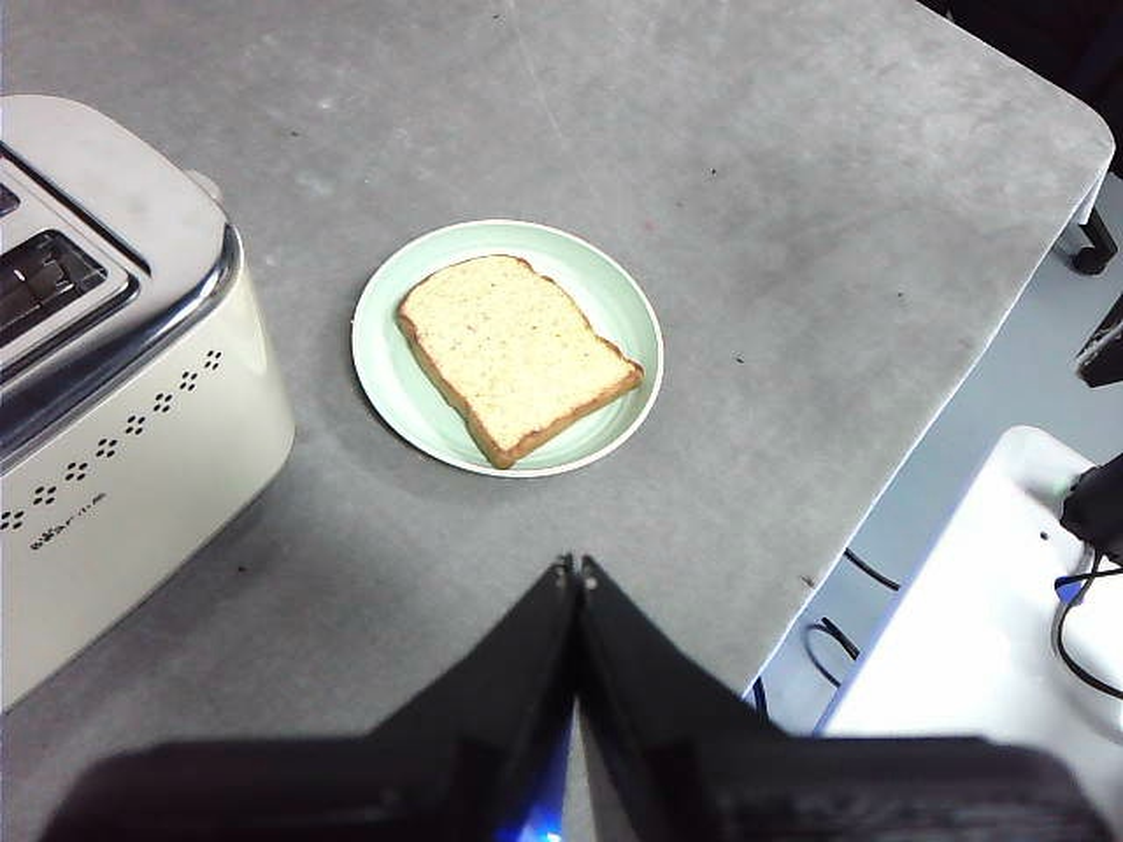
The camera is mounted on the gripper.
- line length the toaster seen at <146, 413> to the bread seen at <500, 337>: 24.4 cm
- width across the plate seen at <399, 390>: 20.3 cm
- the plate seen at <399, 390> distance to camera: 50.7 cm
- closer to camera (the bread seen at <500, 337> vs the toaster seen at <146, 413>): the toaster
